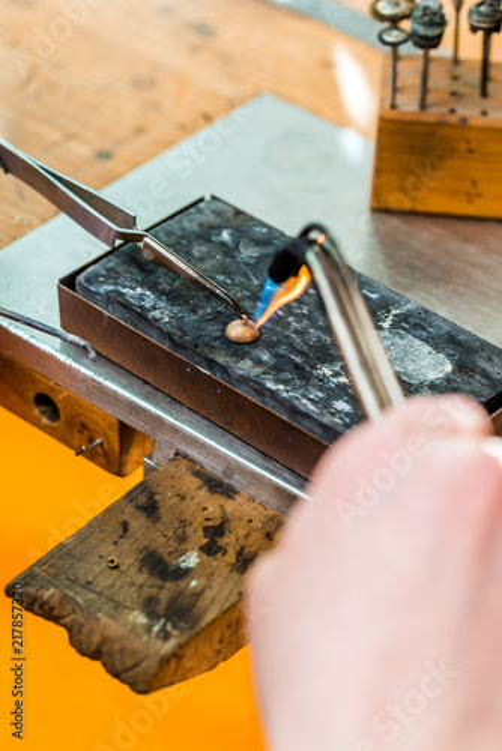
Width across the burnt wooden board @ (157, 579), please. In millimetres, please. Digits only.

58

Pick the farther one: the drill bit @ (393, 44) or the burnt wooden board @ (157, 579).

drill bit

